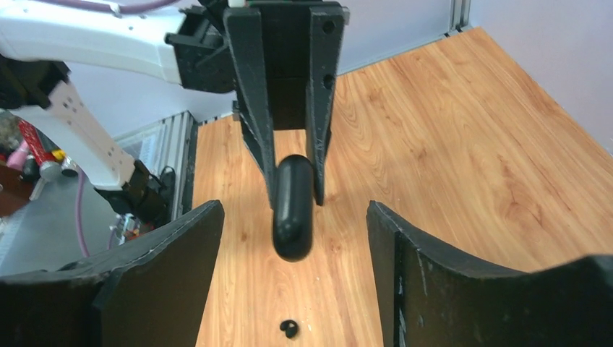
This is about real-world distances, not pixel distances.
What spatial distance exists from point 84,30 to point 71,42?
2.5 cm

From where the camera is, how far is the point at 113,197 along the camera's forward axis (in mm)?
550

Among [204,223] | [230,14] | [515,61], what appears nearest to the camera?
[204,223]

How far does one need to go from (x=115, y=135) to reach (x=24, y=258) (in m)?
0.364

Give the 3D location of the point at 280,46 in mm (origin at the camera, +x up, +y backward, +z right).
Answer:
(83, -205, -15)

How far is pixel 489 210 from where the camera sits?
1.519ft

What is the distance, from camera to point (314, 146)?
203 mm

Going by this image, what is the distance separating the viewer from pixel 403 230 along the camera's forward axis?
101 millimetres

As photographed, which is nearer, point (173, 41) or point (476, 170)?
point (173, 41)

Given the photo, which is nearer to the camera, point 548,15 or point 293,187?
point 293,187

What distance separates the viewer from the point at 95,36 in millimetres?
297

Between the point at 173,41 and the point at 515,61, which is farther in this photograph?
the point at 515,61

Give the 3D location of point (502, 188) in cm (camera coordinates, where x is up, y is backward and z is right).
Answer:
(-2.6, -47.6, 30.7)

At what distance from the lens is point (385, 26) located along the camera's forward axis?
74.2 cm

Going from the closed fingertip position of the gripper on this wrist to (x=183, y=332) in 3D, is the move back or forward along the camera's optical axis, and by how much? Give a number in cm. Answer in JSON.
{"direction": "back", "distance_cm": 4.8}

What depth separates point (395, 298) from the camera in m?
0.097

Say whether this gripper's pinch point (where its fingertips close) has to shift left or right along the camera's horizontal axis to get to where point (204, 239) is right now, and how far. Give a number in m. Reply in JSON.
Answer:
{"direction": "left", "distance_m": 0.033}

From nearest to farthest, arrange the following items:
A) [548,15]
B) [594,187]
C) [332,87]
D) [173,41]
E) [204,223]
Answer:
[204,223]
[332,87]
[173,41]
[594,187]
[548,15]

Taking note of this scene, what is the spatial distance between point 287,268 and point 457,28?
27.22 inches

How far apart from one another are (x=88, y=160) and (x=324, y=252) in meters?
0.399

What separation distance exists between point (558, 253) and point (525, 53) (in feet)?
1.232

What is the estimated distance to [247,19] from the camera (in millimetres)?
179

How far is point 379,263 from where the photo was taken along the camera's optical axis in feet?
0.388

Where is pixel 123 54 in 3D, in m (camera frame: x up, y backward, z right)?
(0.117, -0.307, -0.180)

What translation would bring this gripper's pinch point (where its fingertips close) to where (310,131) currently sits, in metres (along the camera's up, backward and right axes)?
(0.045, -0.062, 0.011)

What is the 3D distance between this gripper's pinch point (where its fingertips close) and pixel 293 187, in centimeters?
3.3

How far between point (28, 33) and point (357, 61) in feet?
2.174
